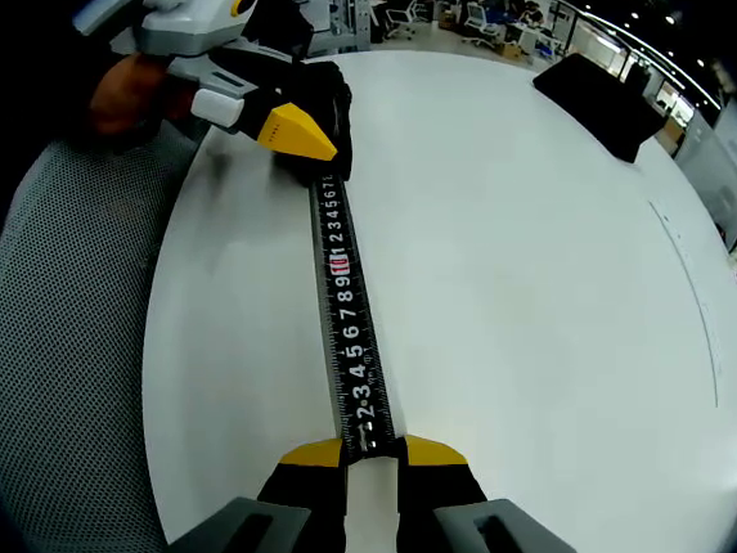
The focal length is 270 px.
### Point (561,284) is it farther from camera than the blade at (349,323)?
Yes.

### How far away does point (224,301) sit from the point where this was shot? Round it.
~15 cm.

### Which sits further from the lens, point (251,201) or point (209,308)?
Point (251,201).

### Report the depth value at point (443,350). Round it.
~14 cm.

